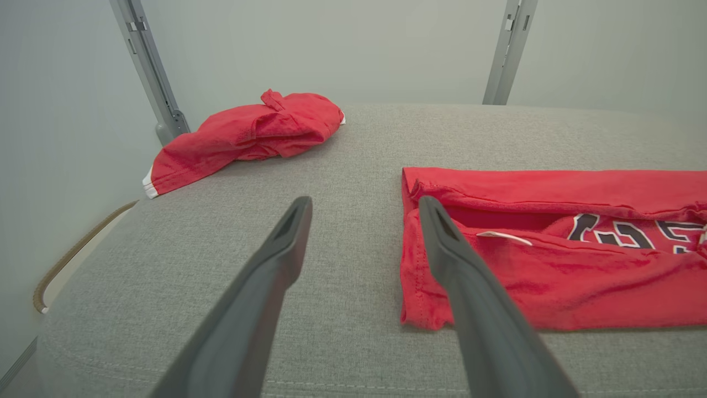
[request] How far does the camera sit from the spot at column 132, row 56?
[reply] 66.0 cm
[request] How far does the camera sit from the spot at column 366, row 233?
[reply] 24.8 cm
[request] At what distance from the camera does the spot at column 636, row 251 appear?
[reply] 21.5 cm
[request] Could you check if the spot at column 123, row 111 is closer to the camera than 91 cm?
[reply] yes
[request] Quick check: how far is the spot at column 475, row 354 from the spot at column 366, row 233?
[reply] 18.7 cm
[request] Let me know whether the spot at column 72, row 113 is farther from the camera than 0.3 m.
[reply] yes
